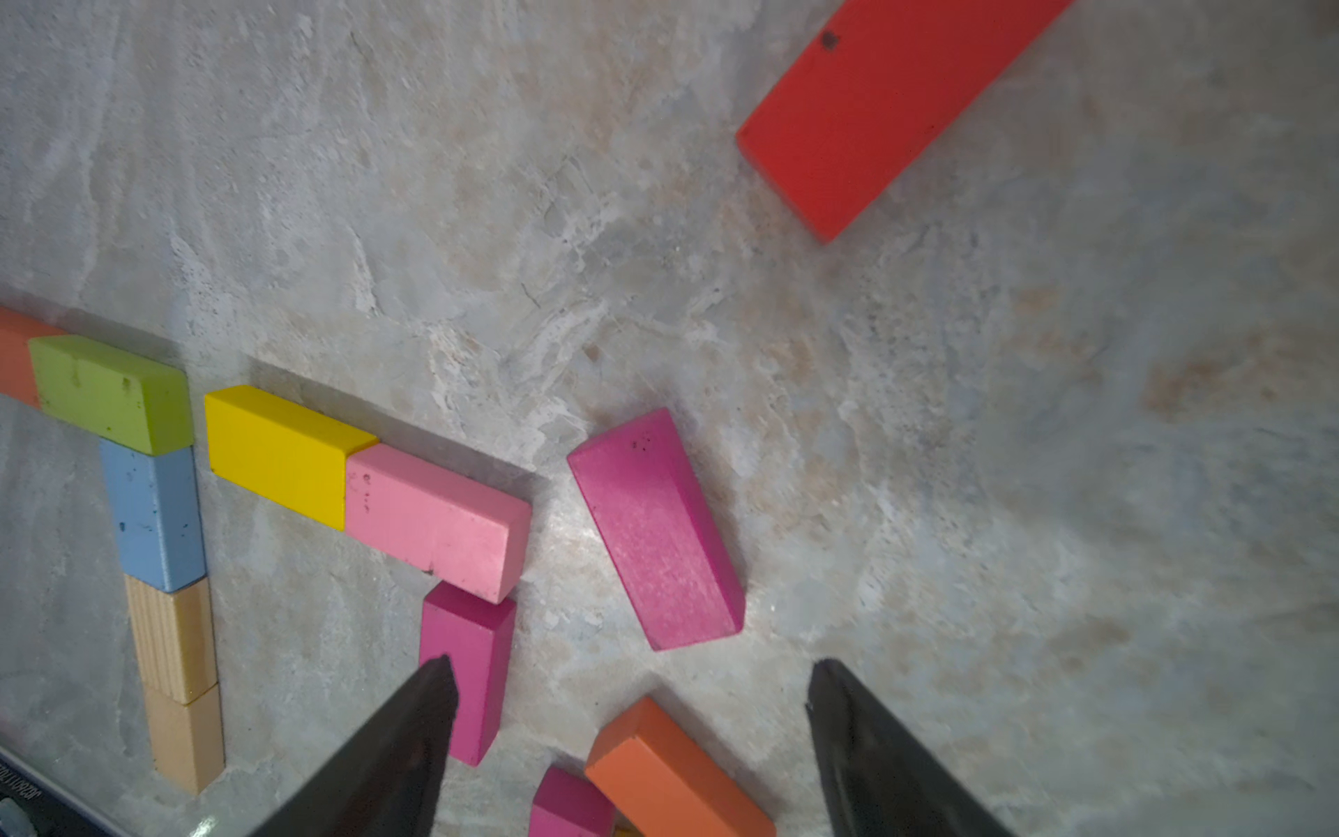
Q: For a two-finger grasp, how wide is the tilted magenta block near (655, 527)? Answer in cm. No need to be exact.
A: Approximately 3cm.
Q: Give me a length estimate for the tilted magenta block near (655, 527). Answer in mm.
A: Best guess, 62mm.
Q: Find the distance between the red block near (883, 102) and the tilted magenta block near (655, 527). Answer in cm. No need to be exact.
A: They're about 10cm apart.
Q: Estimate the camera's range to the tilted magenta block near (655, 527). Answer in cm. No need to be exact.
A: It's 13cm away.
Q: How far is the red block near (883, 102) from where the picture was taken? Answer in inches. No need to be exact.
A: It's about 4in away.
